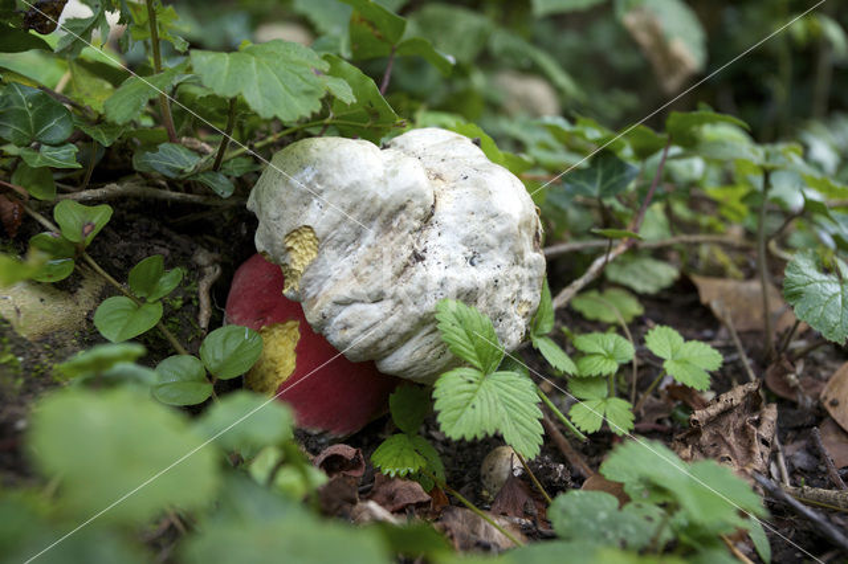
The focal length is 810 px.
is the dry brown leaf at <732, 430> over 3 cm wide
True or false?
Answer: true
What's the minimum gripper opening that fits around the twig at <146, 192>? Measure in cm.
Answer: I'd say 0.5 cm.
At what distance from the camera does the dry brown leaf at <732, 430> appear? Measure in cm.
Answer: Estimated at 41.0 cm.
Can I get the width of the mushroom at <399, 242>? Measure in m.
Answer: Best guess: 0.138 m.
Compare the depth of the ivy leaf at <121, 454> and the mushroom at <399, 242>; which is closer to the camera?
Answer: The ivy leaf is closer.
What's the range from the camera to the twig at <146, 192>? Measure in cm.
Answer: Somewhere near 42.4 cm.
